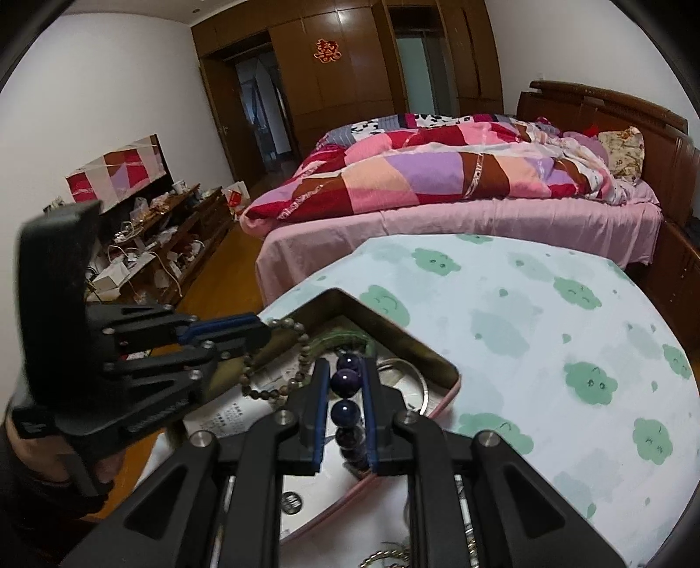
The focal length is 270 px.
**If I'm looking through this camera, how far away is the box at (437, 360)? Answer in inches. Just the number.**
7.2

**I want to know how far the spot at (276, 432) is from the spot at (370, 393). Answer in inches. Just the number.**
1.5

**Which is nearer to us in this shot, the spot at (349, 102) or the spot at (390, 288)?**
spot at (390, 288)

